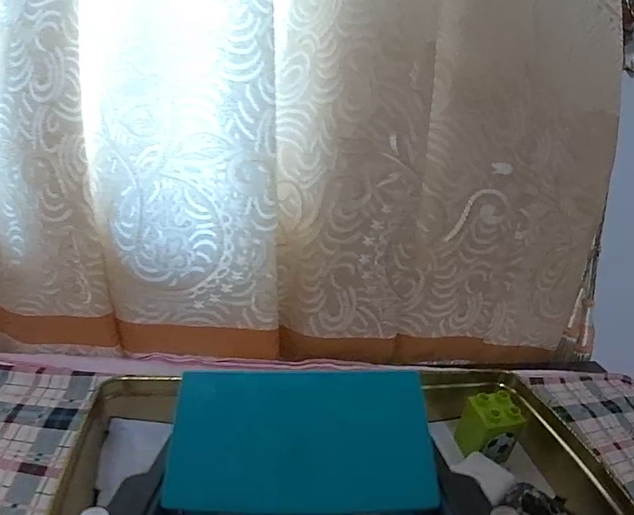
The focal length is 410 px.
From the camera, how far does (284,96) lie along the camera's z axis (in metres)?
0.280

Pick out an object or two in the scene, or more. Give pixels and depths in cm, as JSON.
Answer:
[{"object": "gold tray", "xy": [603, 478], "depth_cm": 16.6}, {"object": "green block", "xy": [494, 422], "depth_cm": 21.6}, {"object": "teal block", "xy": [302, 439], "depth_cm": 8.5}]

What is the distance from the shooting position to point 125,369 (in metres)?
0.293

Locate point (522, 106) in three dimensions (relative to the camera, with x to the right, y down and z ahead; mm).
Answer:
(166, -131, 287)

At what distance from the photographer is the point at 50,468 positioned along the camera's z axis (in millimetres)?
185

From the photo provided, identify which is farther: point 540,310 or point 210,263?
point 540,310

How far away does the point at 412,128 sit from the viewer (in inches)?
11.44

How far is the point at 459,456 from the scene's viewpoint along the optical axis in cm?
23.6

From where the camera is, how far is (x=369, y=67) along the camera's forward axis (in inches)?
10.81

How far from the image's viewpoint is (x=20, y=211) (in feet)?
0.854

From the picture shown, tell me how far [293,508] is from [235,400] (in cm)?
3.0

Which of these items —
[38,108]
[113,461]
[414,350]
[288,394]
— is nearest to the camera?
[288,394]

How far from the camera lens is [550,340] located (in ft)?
1.281

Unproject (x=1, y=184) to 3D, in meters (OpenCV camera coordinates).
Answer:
(-0.252, -0.074, 0.254)

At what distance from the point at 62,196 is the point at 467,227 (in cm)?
32.0

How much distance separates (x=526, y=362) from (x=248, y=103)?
371 millimetres

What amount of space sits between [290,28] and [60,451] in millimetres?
338

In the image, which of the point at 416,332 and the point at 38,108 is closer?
the point at 38,108
